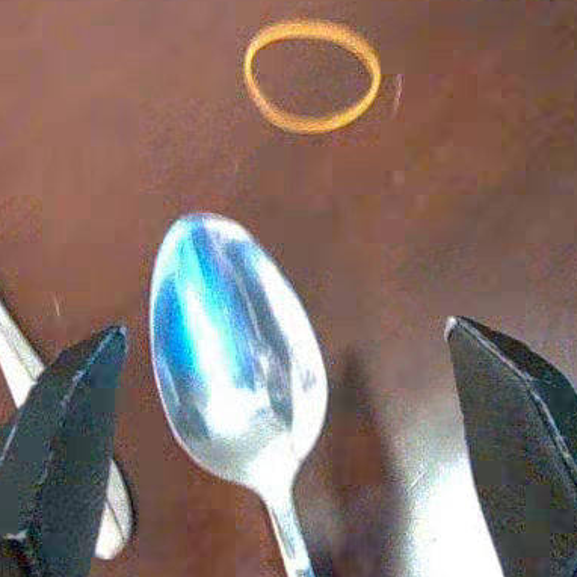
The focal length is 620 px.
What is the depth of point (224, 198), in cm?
17.8
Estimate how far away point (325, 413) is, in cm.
15.0
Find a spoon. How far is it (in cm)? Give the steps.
Location: (240, 373)
Edges: (179, 441), (326, 404)
Span in the image = sqrt((326 - 179)^2 + (441 - 404)^2) = 152 px
Actual span: about 3.6 cm
Depth = focal length * actual span / span in the image = 620 * 3.6 / 152 = 14.7 cm
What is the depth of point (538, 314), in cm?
15.5
